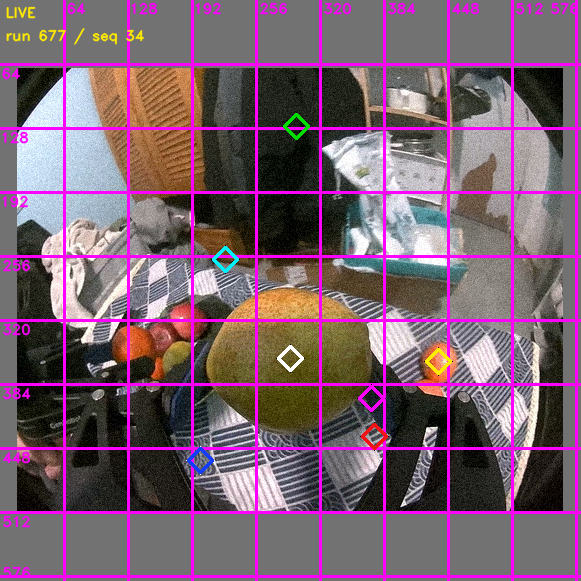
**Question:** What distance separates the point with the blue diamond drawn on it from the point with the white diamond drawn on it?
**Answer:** ~29.9 centimetres

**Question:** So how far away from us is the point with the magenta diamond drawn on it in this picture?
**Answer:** ~8.3 centimetres

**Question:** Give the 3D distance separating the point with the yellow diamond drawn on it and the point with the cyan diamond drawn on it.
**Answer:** ~100.7 centimetres

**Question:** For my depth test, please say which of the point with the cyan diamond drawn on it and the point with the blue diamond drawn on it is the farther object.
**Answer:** the point with the cyan diamond drawn on it

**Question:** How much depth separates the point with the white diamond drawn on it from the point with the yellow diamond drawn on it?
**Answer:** ~15.3 centimetres

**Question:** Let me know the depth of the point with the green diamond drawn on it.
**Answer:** ~42.8 centimetres

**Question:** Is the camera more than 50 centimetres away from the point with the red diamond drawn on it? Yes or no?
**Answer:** no

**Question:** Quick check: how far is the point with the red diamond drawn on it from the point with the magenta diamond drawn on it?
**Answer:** ~23.7 centimetres

